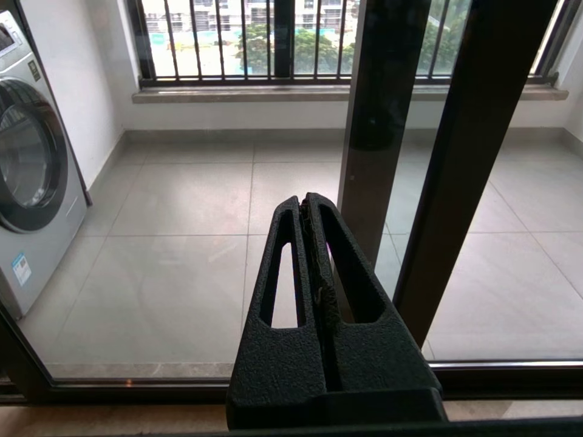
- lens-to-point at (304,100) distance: 2235 millimetres.
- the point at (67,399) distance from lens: 1025 millimetres.
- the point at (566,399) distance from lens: 1134 millimetres.
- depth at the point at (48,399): 1025 millimetres.
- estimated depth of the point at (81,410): 1019 millimetres.
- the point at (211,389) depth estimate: 1028 millimetres.
